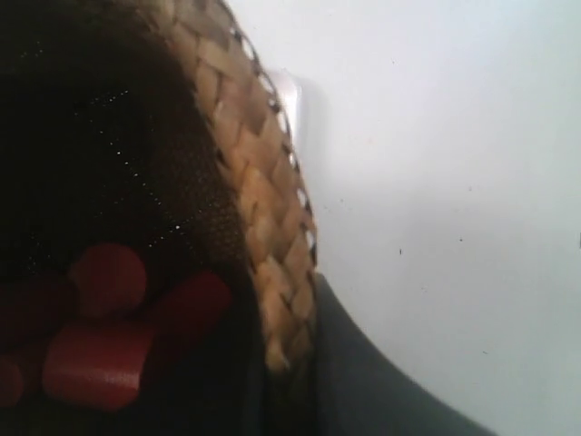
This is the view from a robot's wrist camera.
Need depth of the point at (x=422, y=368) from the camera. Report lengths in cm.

39.3 cm

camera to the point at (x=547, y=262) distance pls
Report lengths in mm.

422 mm

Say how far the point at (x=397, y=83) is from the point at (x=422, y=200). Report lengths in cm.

11.8 cm

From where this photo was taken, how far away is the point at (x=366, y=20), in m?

0.451 m

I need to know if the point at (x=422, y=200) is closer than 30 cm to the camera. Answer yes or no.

no

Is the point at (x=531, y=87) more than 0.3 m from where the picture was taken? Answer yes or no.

yes

